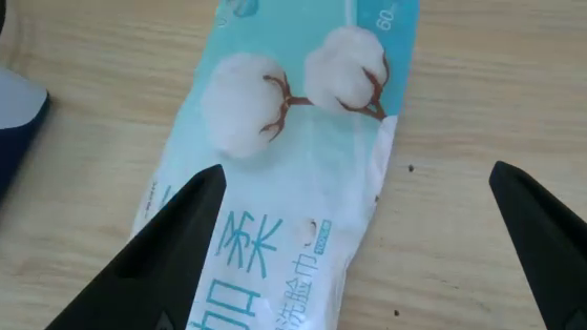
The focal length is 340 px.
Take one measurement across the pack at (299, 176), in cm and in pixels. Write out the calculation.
True size ≈ 10.3 cm
Endpoints: (170, 137), (377, 200)
Apparent size = sqrt((377 - 170)^2 + (200 - 137)^2) = 216 px
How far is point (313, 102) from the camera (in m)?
0.157
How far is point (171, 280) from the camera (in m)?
0.080
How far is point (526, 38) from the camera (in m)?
0.240
